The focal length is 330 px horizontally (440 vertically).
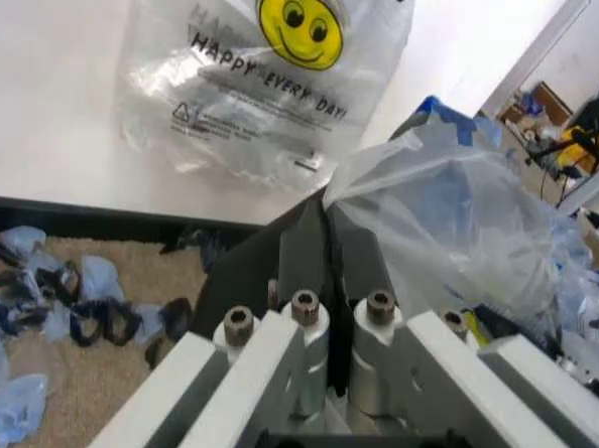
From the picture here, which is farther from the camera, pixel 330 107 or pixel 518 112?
pixel 518 112

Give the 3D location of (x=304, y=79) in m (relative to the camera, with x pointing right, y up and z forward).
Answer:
(0.005, 0.133, 0.399)

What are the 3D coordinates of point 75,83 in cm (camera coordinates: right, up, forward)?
(-25.4, 12.0, 36.2)

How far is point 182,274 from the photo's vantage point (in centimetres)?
56.5

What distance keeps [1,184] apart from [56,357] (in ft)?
0.587

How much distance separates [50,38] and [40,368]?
29.2 cm

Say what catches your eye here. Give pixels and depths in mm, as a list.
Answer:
- hanging bag [265, 77]: 381 mm
- wall [44, 88]: 353 mm

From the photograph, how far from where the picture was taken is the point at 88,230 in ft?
1.613

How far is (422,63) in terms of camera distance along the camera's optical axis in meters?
0.553

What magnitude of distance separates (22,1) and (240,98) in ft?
0.703

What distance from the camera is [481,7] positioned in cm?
52.7

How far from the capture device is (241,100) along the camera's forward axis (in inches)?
15.17

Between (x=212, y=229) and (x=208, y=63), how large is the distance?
0.956ft

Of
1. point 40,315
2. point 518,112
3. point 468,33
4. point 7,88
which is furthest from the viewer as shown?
point 518,112

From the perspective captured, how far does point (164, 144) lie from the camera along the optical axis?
38.0 centimetres

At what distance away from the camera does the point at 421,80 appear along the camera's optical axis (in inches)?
22.64

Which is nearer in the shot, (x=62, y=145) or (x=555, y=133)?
(x=62, y=145)

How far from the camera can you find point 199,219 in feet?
1.905
